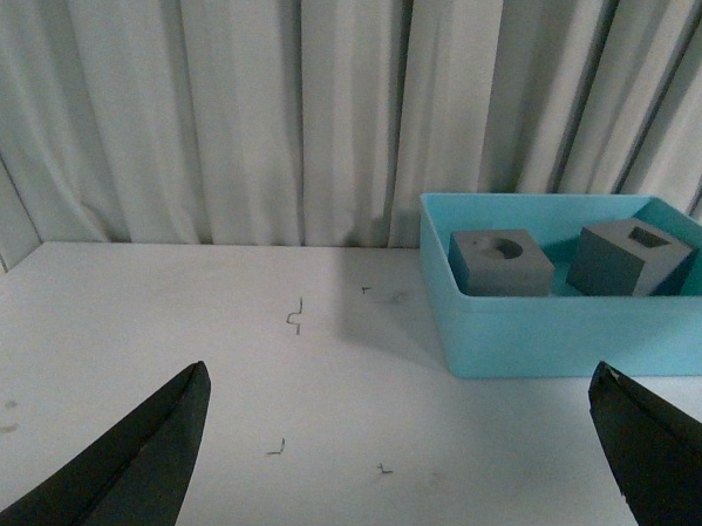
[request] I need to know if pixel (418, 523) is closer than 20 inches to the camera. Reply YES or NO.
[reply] YES
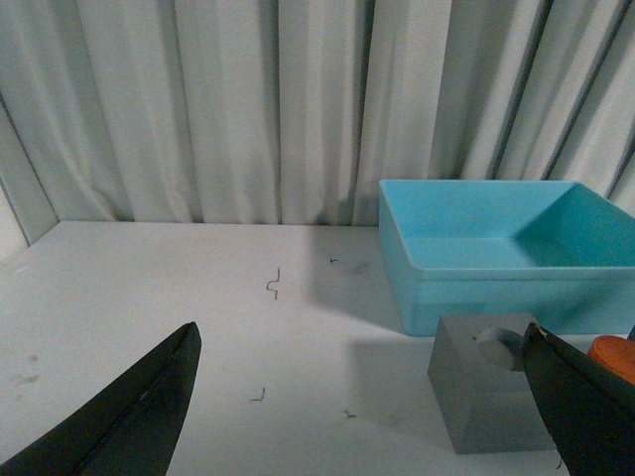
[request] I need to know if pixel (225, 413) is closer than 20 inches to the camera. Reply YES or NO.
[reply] YES
